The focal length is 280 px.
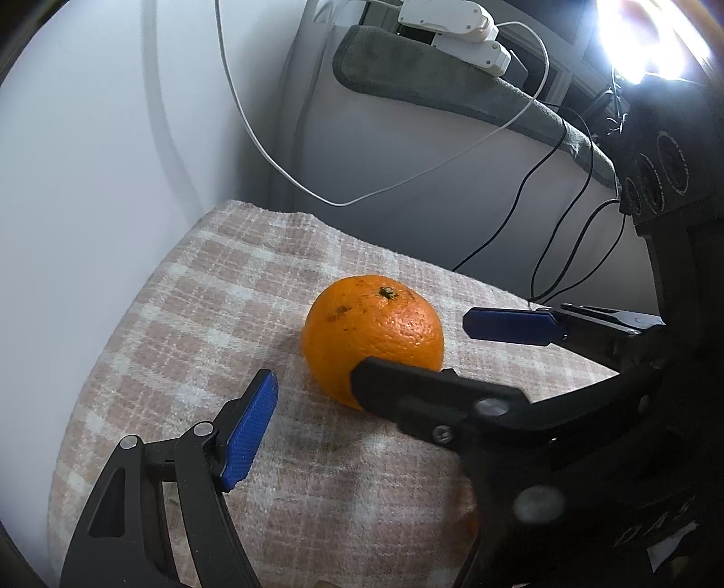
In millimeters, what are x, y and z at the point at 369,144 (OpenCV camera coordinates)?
(15, -189, 300)

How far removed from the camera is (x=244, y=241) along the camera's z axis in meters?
0.197

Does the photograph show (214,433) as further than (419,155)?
No

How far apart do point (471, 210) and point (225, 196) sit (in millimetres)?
300

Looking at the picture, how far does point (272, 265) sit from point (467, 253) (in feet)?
0.981

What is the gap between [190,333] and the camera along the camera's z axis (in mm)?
140

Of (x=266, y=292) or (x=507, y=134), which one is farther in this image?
(x=507, y=134)

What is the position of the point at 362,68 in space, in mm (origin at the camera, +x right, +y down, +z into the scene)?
(6, -255, 228)

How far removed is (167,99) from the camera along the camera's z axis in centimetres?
10.2

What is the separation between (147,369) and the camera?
0.383 ft

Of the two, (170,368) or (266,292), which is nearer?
(170,368)

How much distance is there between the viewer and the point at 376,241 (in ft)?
1.301

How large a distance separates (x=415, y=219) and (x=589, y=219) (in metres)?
0.280

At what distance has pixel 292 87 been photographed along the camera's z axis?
0.253 m

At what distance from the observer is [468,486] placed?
124mm

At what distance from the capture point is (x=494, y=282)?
0.412m

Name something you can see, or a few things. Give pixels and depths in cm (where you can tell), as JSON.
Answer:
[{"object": "checked cloth", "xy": [190, 317], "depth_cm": 14.6}, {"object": "large orange", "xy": [371, 335], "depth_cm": 11.4}, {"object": "grey towel", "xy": [453, 86], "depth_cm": 22.8}, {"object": "white wall", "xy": [91, 181]}]

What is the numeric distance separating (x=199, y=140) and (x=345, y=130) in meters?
0.191
